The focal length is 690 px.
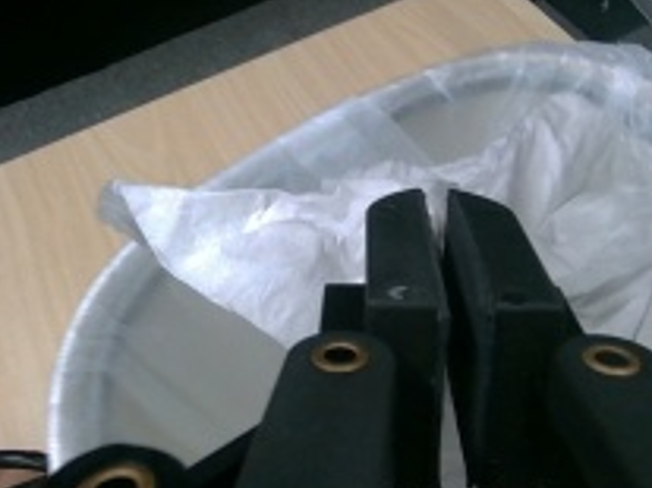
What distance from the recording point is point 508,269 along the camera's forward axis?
8.1 centimetres

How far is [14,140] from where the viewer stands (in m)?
1.37

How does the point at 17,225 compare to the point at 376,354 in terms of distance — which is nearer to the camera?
the point at 376,354

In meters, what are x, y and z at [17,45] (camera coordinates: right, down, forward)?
(-0.528, -0.342, 1.182)

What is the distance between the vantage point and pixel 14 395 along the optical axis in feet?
1.44

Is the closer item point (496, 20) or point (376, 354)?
point (376, 354)

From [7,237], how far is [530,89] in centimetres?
40.9

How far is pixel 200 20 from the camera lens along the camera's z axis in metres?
1.34

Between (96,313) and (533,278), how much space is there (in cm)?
13.7

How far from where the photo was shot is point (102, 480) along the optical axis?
0.196 feet

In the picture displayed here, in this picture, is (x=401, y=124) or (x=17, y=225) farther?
(x=17, y=225)

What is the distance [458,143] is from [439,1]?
420 mm

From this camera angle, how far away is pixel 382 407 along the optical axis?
0.06 metres

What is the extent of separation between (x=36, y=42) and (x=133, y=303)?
115.9cm

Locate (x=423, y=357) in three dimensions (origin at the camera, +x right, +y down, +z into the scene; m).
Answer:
(0.011, 0.013, 0.077)

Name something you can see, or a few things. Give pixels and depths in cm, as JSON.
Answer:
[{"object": "white plastic liner", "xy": [234, 234], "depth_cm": 14.1}]

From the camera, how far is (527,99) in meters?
0.22

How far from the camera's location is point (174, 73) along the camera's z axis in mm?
1423
